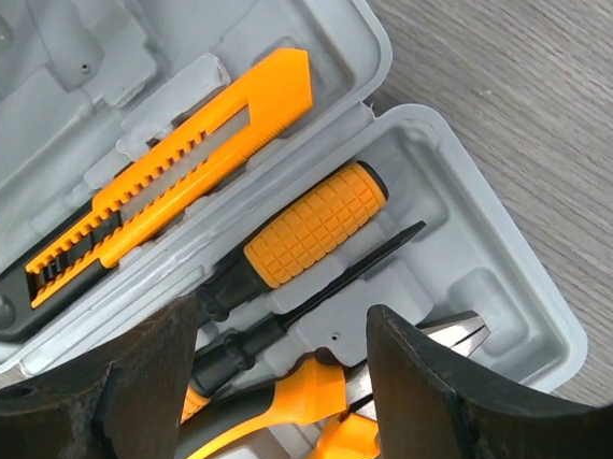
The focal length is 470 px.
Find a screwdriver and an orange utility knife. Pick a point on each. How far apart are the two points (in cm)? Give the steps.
Screwdriver: at (313, 226), depth ≈ 16.3 cm
Orange utility knife: at (208, 147), depth ≈ 16.7 cm
Offset in the image plane ≈ 4.7 cm
Depth offset = 16.7 − 16.3 = 0.4 cm
Straight-line distance = √(offset in the image plane² + depth offset²) = √(4.7² + 0.4²) = 4.7 cm
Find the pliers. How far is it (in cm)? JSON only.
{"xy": [325, 391], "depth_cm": 17.4}
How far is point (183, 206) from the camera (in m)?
0.169
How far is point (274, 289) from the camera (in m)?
0.176
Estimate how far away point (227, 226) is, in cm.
16.9
